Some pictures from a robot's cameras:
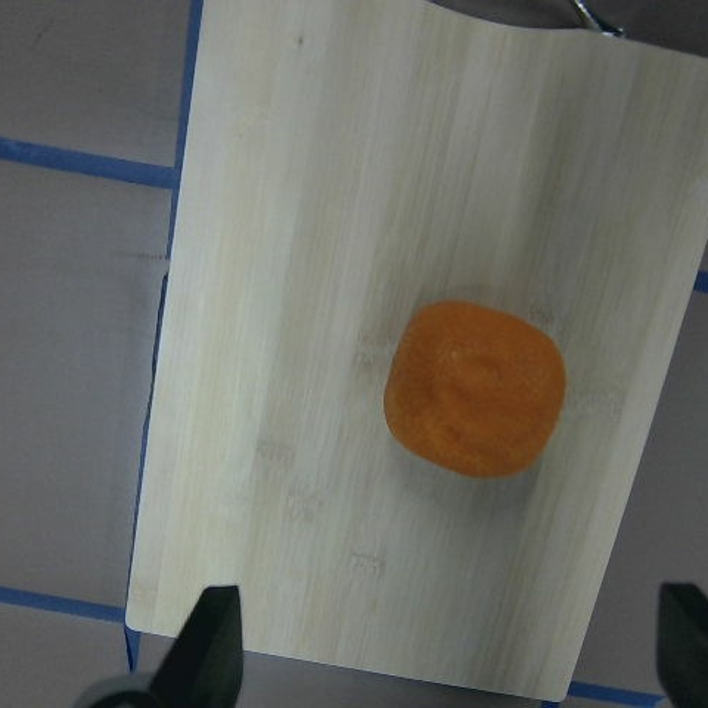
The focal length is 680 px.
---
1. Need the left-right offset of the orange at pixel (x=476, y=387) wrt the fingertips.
From here, 0.019 m to the right.
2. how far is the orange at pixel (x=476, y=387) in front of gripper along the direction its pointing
0.107 m forward.
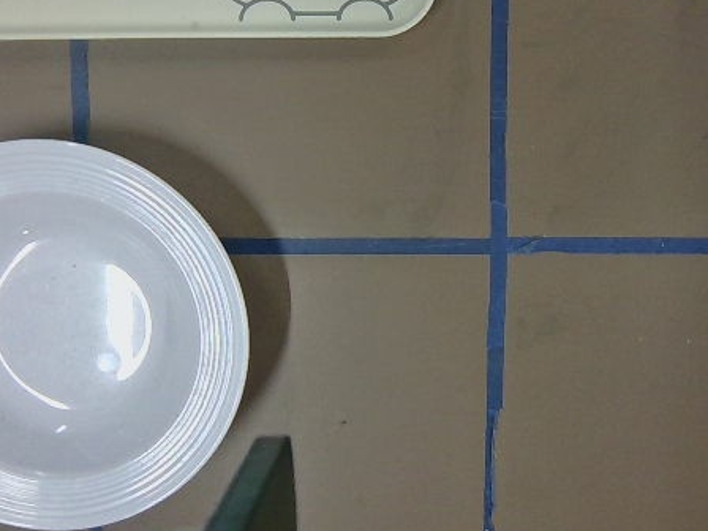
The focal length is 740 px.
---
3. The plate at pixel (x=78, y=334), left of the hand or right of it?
Left!
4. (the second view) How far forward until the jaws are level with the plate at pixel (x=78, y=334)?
Roughly 0.267 m ahead of the tips.
